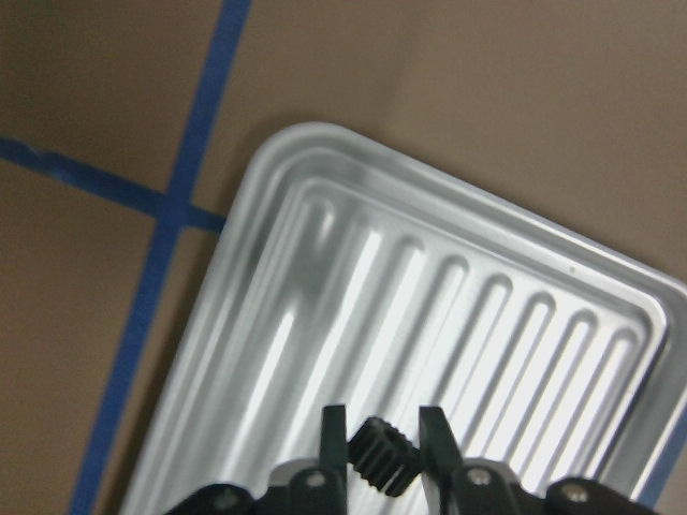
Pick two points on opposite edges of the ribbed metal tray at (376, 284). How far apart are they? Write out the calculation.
Actual size ≈ 21.3 cm
Opposite edges: (196, 306), (649, 475)
Apparent size = √((649 − 196)² + (475 − 306)²) = 483 px
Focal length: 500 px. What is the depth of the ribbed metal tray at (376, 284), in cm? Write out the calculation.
Depth = focal length × actual size ÷ apparent size = 500 × 21.3 ÷ 483 = 22.0 cm
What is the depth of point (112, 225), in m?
0.197
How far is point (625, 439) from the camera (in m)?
0.223
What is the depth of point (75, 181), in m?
0.194
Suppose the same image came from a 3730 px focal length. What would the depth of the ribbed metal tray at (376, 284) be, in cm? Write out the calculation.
Depth = focal length × actual size ÷ apparent size = 3730 × 21.3 ÷ 483 = 164.5 cm
